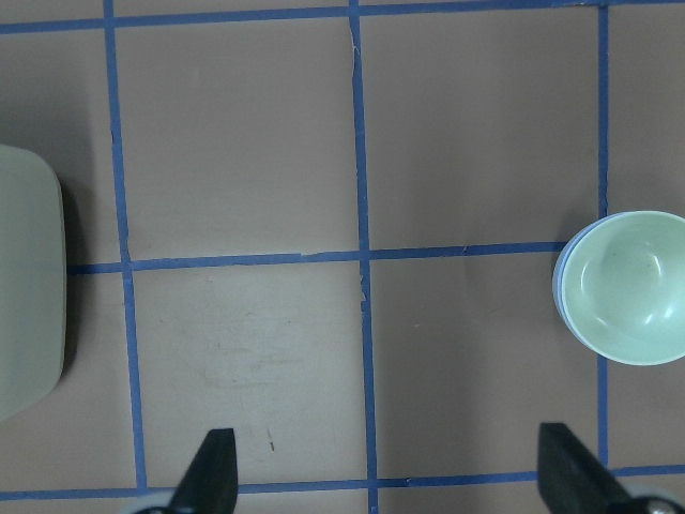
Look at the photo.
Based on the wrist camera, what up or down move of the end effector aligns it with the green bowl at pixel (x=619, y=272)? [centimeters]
up by 0.6 cm
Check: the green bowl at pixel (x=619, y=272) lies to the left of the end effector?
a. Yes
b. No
b
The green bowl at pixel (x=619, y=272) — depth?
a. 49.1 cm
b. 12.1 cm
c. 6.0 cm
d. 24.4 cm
a
